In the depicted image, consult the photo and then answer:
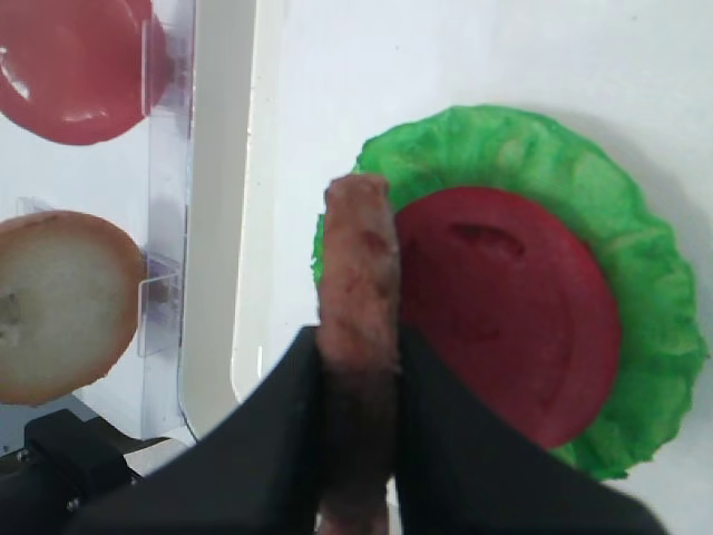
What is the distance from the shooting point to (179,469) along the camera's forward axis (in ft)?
0.217

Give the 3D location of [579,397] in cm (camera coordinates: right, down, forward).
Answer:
(5.7, 3.8, 14.2)

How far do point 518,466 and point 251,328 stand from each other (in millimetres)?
211

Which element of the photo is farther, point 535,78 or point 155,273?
point 155,273

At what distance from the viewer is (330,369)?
3.95 inches

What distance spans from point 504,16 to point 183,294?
0.178 m

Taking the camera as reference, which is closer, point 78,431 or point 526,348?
point 526,348

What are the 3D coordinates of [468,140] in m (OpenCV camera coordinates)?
(0.032, -0.032, 0.161)

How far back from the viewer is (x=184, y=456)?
70 mm

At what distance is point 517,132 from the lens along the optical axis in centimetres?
15.2

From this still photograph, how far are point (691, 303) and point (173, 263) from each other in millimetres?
231

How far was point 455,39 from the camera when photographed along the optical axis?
181 mm

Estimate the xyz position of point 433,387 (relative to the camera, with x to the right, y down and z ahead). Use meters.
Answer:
(0.012, 0.023, 0.090)

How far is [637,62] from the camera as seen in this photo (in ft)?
0.496

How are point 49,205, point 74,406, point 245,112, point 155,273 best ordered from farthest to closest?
1. point 74,406
2. point 49,205
3. point 155,273
4. point 245,112

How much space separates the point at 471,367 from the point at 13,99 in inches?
7.96

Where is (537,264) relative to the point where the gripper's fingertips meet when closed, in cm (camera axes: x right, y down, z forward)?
(4.8, -2.1, 2.2)

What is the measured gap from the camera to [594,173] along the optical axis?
143 mm

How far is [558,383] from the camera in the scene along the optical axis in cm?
14.5

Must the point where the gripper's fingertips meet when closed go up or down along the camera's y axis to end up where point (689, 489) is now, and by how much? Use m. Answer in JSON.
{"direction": "down", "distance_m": 0.045}

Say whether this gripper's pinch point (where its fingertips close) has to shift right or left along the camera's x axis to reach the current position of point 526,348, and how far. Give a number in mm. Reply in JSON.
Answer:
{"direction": "right", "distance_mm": 46}

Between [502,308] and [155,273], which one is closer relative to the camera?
[502,308]

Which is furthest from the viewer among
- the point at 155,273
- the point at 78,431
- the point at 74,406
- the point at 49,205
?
the point at 74,406

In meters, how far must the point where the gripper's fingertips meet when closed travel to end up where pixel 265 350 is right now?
0.147

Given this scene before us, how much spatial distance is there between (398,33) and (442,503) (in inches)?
6.68

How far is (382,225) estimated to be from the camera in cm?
10.6
